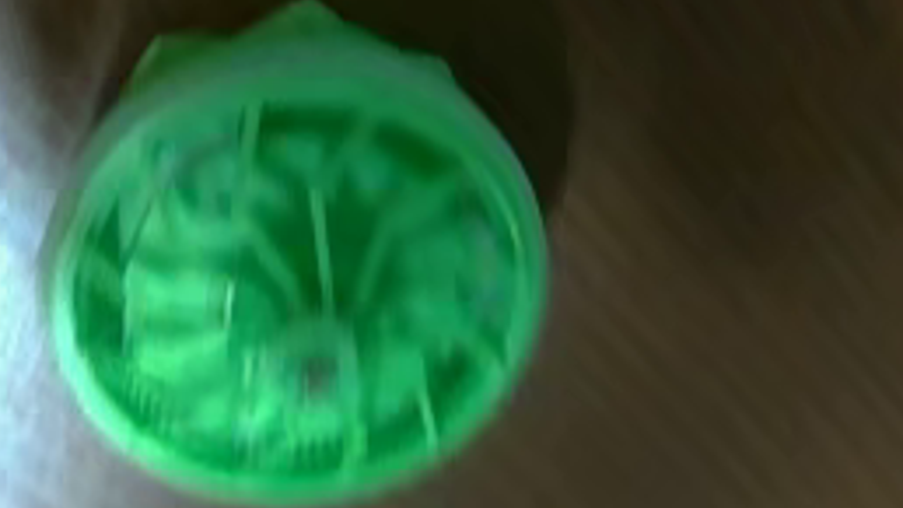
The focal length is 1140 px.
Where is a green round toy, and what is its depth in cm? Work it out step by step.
Position in the image: (292, 257)
Edge pixels: (80, 159), (515, 377)
Apparent size = √((515 - 80)² + (377 - 159)²) = 487 px
Real size ≈ 5.2 cm
Distance from the camera = focal length × real size / apparent size = 1140 × 5.2 / 487 = 12.2 cm
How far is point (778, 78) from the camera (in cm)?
13.7
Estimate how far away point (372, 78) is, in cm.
10.8
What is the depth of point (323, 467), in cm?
12.6
